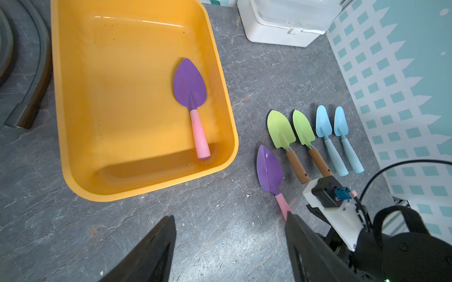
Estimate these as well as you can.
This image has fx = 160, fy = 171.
Seen from my wrist camera, is the boxed purple shovel above or below my line, and how far? I need it in centimeters.

2.4 centimeters up

Side offset from my fingertips to the green shovels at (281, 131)? I need it in centimeters.

14.4 centimeters to the right

left or right of the gripper, the boxed purple shovel?

Left

